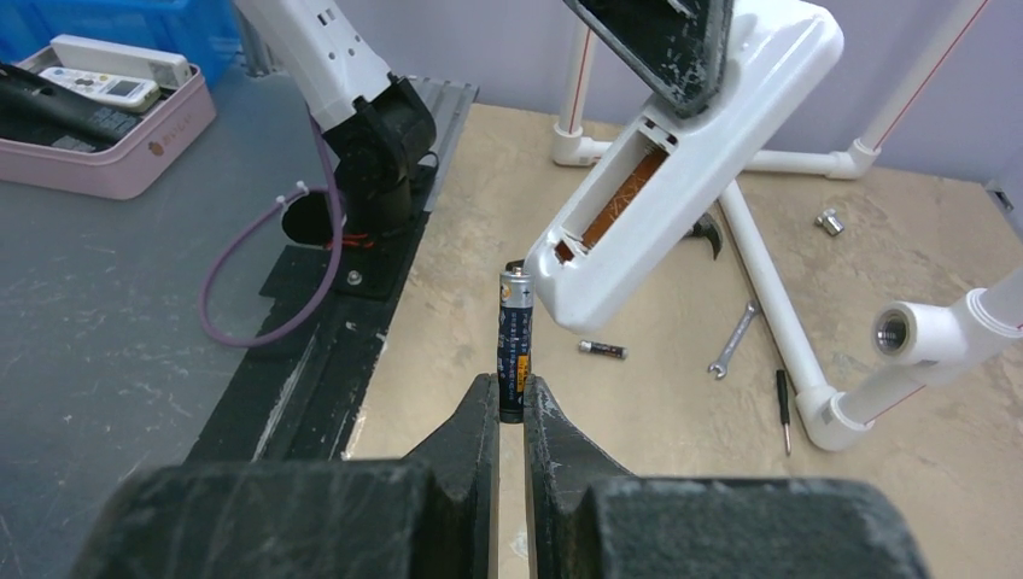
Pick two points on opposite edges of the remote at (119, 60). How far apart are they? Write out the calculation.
Physical size: about 15.6 cm
Edges: (52, 47), (192, 75)
Apparent size = sqrt((192 - 52)^2 + (75 - 47)^2) = 143 px
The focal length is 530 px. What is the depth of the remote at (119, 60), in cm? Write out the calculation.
Depth = focal length * physical size / apparent size = 530 * 15.6 / 143 = 57.8 cm
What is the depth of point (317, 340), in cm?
45.3
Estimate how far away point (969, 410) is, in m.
0.466
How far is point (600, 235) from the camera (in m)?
0.199
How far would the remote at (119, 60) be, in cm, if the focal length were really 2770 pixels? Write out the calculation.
Depth = focal length * physical size / apparent size = 2770 * 15.6 / 143 = 302.2 cm
